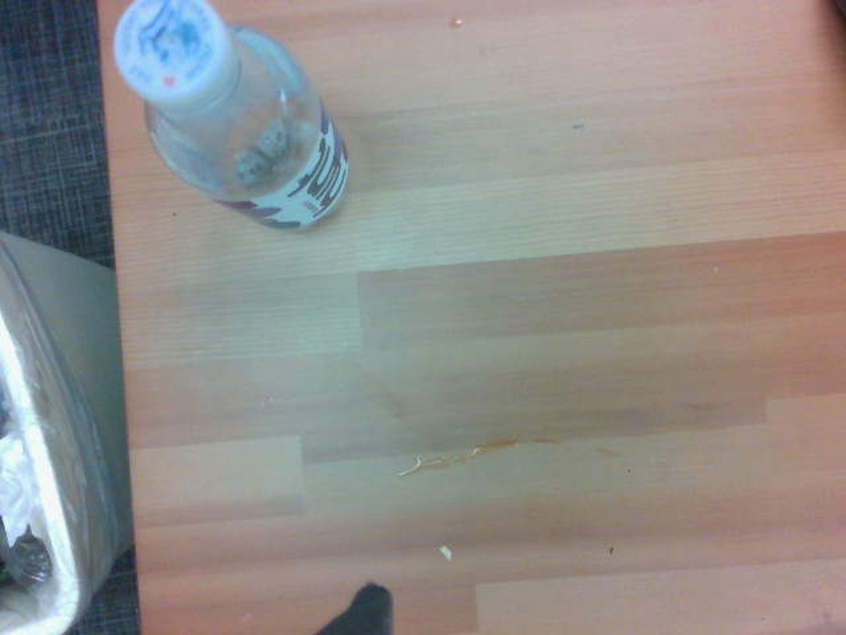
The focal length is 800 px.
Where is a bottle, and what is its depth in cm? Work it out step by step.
Location: (245, 119)
Edges: (158, 153), (300, 65)
Span in the image = √((300 - 158)² + (153 - 65)²) = 167 px
Real span ≈ 6.4 cm
Distance from the camera = focal length × real span / span in the image = 800 × 6.4 / 167 = 30.7 cm
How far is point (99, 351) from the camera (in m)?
0.709
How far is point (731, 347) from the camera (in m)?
0.438
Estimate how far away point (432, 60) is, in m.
0.447
